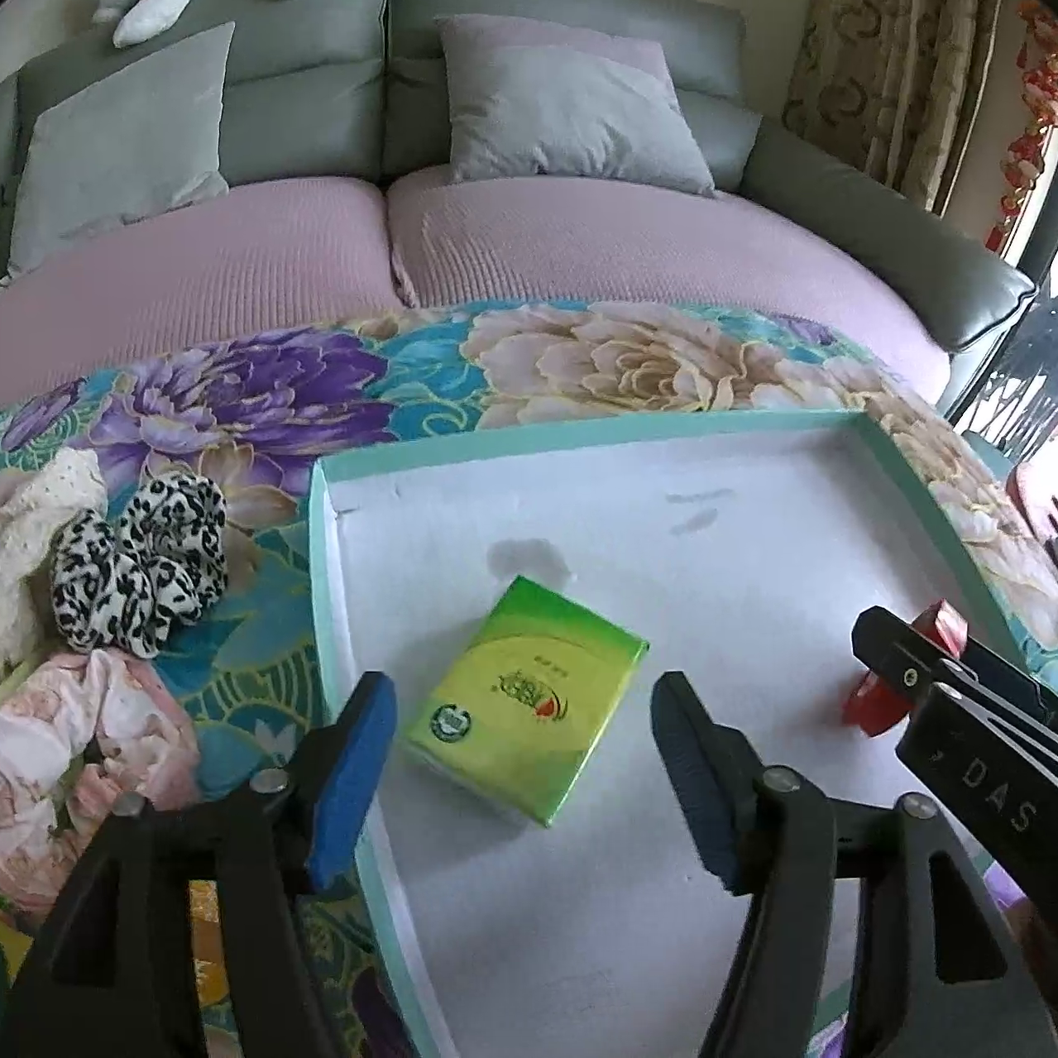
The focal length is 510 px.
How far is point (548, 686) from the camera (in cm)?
13.9
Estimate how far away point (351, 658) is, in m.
0.161
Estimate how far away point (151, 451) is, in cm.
21.0
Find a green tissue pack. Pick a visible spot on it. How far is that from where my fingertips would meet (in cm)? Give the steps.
Where the fingertips would meet: pixel (519, 684), depth ~ 13.1 cm
Green tissue pack: pixel (514, 720), depth ~ 13.3 cm
Forward = object depth - fingertip depth = 13.3 - 13.1 = 0.2 cm
Right of the fingertips ~ -0.1 cm
Down from the fingertips ~ 1.1 cm
Straight-line distance = sqrt(forward**2 + right**2 + down**2) = sqrt(0.2**2 + (-0.1)**2 + 1.1**2) = 1.1 cm
